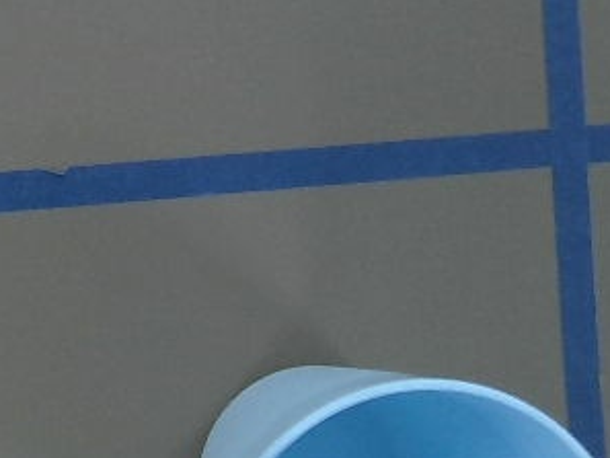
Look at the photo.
Query: How far does the camera sit from the spot at 74,397? Report lengths in mm. Roughly is fine. Digits only.
Result: 234
Query: What's the camera's distance to the spot at 204,325? Report lengths in mm. Roughly is fine. Digits only.
Result: 242
Query: In this picture, how far from the camera is the spot at 385,1? Report lengths in mm. Roughly is fine. Digits only.
Result: 249
Query: Between the spot at 247,286 and the spot at 502,278, how far is it? Report lengths in mm. Roughly is fine. Digits only.
Result: 68
